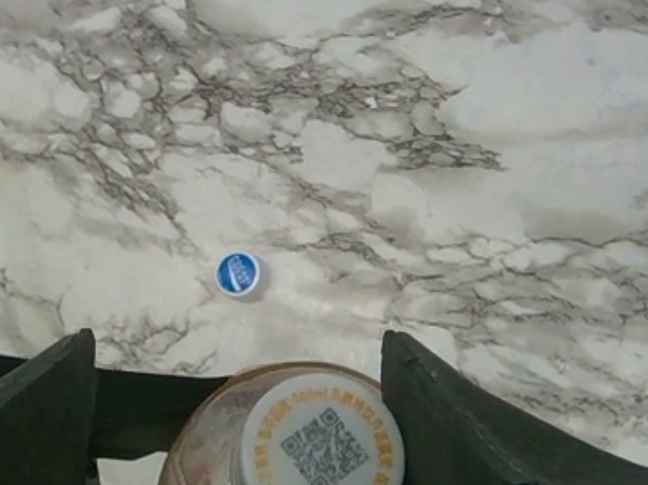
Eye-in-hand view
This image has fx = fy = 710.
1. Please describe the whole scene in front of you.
A white and grey marble-patterned surface fills most of the view, with a small round blue-and-white cap lying on it. At the bottom, a bottle with a white cap printed with a QR code and orange lettering sits between two dark gripper fingers.
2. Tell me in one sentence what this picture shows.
The picture shows a gripper's dark fingers on either side of a white-capped bottle, with a small blue-and-white cap on a marble-patterned surface nearby.
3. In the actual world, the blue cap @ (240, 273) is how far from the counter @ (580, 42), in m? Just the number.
0.247
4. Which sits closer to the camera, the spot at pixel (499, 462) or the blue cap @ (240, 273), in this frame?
spot at pixel (499, 462)
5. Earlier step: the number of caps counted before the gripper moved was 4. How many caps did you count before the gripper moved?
I counted 4 caps before the gripper moved.
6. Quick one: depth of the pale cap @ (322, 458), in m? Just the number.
0.122
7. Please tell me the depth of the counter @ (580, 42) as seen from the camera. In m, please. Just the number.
0.440
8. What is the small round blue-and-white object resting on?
It is resting on a marble-patterned surface.
